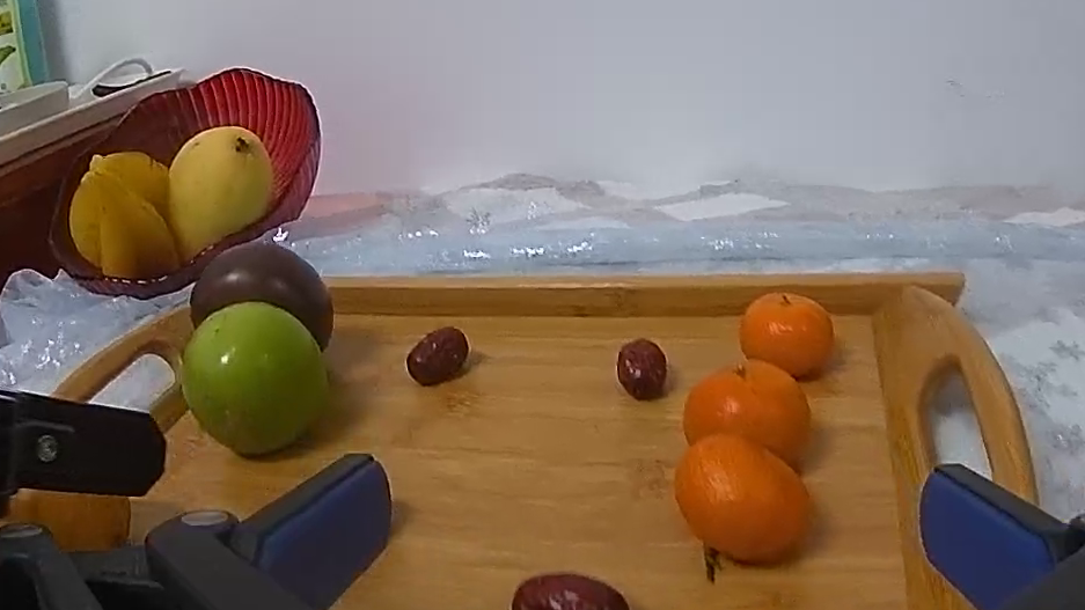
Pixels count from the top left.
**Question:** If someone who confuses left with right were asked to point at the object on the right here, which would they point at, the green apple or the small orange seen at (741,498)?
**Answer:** the green apple

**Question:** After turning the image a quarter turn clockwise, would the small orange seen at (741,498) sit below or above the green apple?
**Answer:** below

